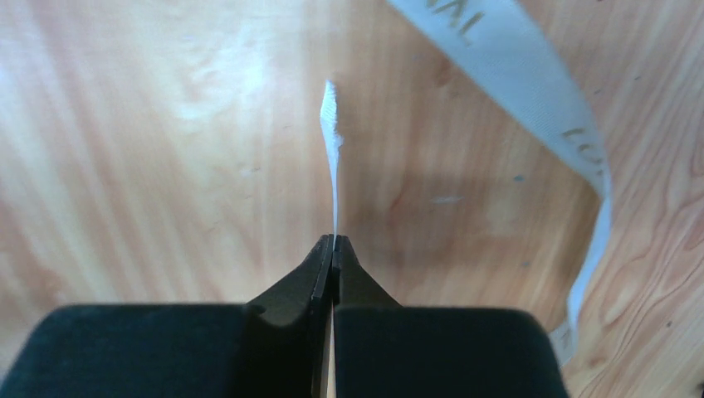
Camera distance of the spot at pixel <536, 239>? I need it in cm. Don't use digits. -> Fifteen centimetres
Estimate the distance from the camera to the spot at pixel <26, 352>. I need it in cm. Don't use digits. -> Three centimetres
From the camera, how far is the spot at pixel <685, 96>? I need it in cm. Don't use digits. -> Twelve centimetres
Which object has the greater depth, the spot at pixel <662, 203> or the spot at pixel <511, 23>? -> The spot at pixel <662, 203>
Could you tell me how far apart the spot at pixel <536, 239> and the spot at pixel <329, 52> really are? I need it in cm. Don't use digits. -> Eleven centimetres
